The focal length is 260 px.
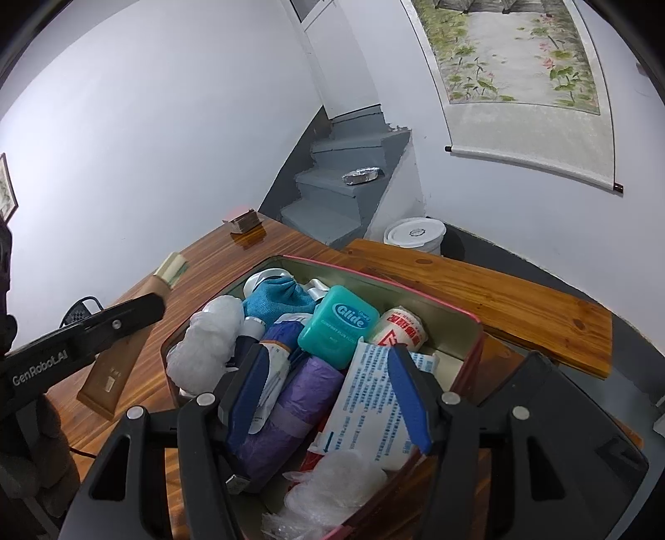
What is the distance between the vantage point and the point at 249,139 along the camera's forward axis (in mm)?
1600

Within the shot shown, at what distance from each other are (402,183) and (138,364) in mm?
1346

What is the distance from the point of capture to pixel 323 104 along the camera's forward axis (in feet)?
5.613

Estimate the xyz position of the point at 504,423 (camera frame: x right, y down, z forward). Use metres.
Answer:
(0.058, 0.046, 0.060)

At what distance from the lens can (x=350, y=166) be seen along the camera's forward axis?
1.481 m

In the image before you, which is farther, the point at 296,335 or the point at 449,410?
the point at 296,335

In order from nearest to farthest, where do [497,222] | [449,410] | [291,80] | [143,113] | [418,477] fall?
1. [449,410]
2. [418,477]
3. [497,222]
4. [143,113]
5. [291,80]

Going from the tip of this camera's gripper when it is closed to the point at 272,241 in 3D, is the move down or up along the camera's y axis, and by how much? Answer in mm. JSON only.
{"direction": "up", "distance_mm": 121}

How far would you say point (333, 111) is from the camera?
1.670 metres

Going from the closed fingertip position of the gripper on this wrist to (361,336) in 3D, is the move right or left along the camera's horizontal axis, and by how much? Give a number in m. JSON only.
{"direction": "right", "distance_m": 0.022}

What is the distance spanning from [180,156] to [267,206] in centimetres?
79.5

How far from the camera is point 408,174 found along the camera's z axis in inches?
48.52

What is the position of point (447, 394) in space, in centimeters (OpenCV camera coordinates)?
(4.1, 3.8, 7.5)

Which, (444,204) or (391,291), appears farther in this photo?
(444,204)

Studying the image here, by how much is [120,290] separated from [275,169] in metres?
1.587

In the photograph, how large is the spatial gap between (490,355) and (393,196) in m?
1.242

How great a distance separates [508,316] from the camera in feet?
1.681

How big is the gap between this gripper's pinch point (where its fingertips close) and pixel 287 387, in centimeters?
4.8

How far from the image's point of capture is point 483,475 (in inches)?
3.96

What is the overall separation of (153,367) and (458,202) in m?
1.305

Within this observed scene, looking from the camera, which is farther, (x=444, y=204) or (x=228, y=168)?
(x=228, y=168)

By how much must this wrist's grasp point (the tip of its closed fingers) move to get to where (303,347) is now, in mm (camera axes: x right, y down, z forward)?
(-18, 6, 41)

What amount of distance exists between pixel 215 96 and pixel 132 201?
95.5 centimetres

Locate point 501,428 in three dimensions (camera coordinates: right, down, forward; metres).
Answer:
(0.056, 0.046, 0.057)

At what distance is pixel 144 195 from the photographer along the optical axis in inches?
55.01

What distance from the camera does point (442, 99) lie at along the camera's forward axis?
0.788 meters

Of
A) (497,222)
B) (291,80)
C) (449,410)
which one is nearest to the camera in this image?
(449,410)
